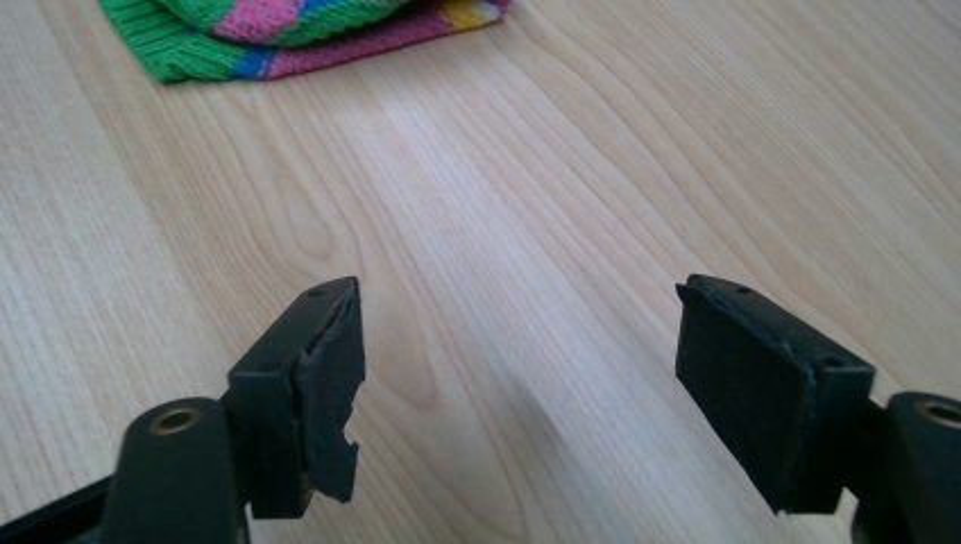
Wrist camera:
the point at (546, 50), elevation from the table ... 0 centimeters
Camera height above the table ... 13 centimeters
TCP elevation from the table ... 3 centimeters
